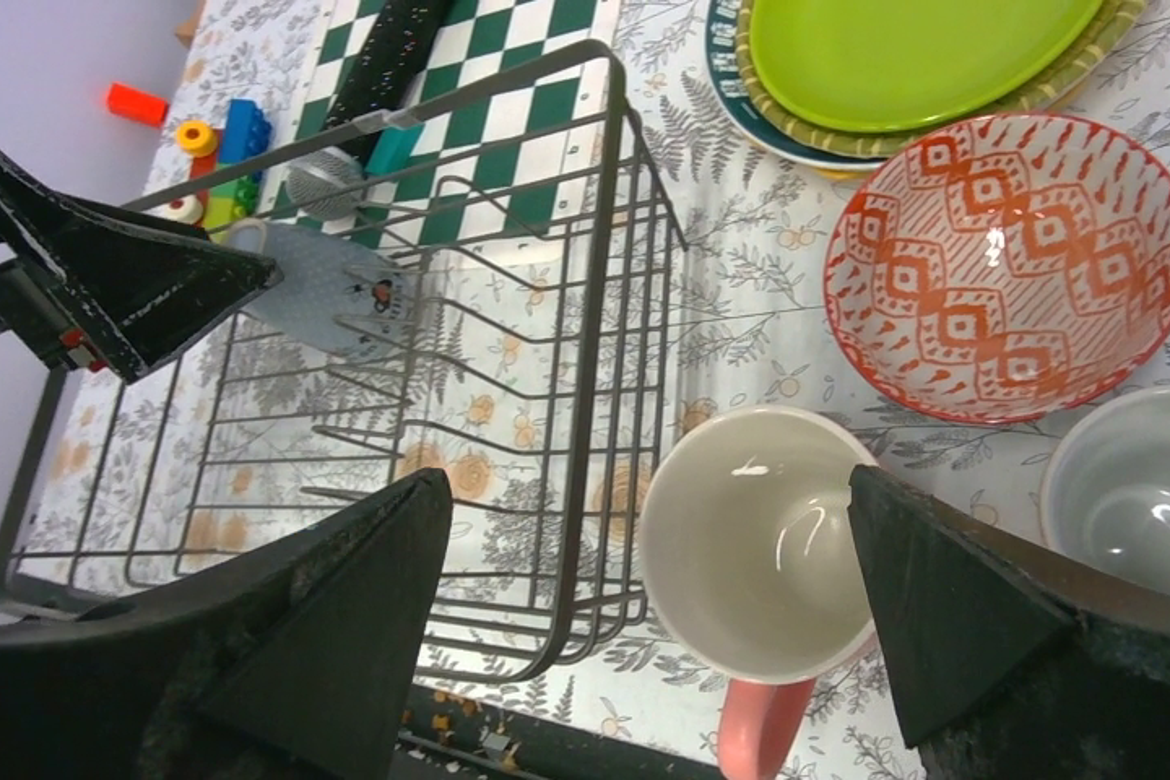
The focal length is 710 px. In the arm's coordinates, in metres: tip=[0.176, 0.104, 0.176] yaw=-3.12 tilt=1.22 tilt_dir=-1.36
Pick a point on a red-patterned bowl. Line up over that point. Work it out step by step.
Red-patterned bowl: pixel (1011, 251)
Going straight down, the gripper lands at: (834, 546)
Error right in the image ≈ 0.080 m
Error up in the image ≈ 0.114 m
Image right, in the arm's axes = (cos(yaw), sin(yaw)) = (cos(-3.12), sin(-3.12)) = (-1.000, -0.022)
Image up, in the arm's axes = (-sin(yaw), cos(yaw)) = (0.022, -1.000)
Move = error right × image right + error up × image up = 0.080 × (-1.000, -0.022) + 0.114 × (0.022, -1.000) = (-0.077, -0.116) m
New position = tip + move = (0.176, 0.104) + (-0.077, -0.116) = (0.099, -0.012) m
Length of the move = √((-0.077)² + (-0.116)²) = 0.139 m
Lined up to begin with (within 0.02 m)? 0.139 ≥ 0.02, so no
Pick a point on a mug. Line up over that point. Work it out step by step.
Mug: pixel (748, 551)
Going straight down, the gripper lands at: (834, 546)
Error right in the image ≈ -0.025 m
Error up in the image ≈ -0.003 m
Image right, in the arm's axes = (cos(yaw), sin(yaw)) = (cos(-3.12), sin(-3.12)) = (-1.000, -0.022)
Image up, in the arm's axes = (-sin(yaw), cos(yaw)) = (0.022, -1.000)
Move = error right × image right + error up × image up = -0.025 × (-1.000, -0.022) + (-0.003) × (0.022, -1.000) = (0.025, 0.004) m
New position = tip + move = (0.176, 0.104) + (0.025, 0.004) = (0.201, 0.108) m
Length of the move = √(0.025² + 0.004²) = 0.025 m
Lined up to begin with (within 0.02 m)? 0.025 ≥ 0.02, so no
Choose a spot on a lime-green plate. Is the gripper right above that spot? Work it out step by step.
Lime-green plate: pixel (876, 65)
Going straight down, the gripper lands at: (834, 546)
Error right in the image ≈ 0.041 m
Error up in the image ≈ 0.201 m
Image right, in the arm's axes = (cos(yaw), sin(yaw)) = (cos(-3.12), sin(-3.12)) = (-1.000, -0.022)
Image up, in the arm's axes = (-sin(yaw), cos(yaw)) = (0.022, -1.000)
Move = error right × image right + error up × image up = 0.041 × (-1.000, -0.022) + 0.201 × (0.022, -1.000) = (-0.037, -0.202) m
New position = tip + move = (0.176, 0.104) + (-0.037, -0.202) = (0.139, -0.098) m
Length of the move = √((-0.037)² + (-0.202)²) = 0.205 m
Lined up (within 0.02 m)? 0.205 ≥ 0.02, so no
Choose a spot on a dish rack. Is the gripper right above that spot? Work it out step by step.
Dish rack: pixel (288, 429)
Going straight down, the gripper lands at: (834, 546)
Error right in the image ≈ -0.378 m
Error up in the image ≈ 0.098 m
Image right, in the arm's axes = (cos(yaw), sin(yaw)) = (cos(-3.12), sin(-3.12)) = (-1.000, -0.022)
Image up, in the arm's axes = (-sin(yaw), cos(yaw)) = (0.022, -1.000)
Move = error right × image right + error up × image up = -0.378 × (-1.000, -0.022) + 0.098 × (0.022, -1.000) = (0.380, -0.090) m
New position = tip + move = (0.176, 0.104) + (0.380, -0.090) = (0.556, 0.014) m
Length of the move = √(0.380² + (-0.090)²) = 0.391 m
Lined up (within 0.02 m)? 0.391 ≥ 0.02, so no
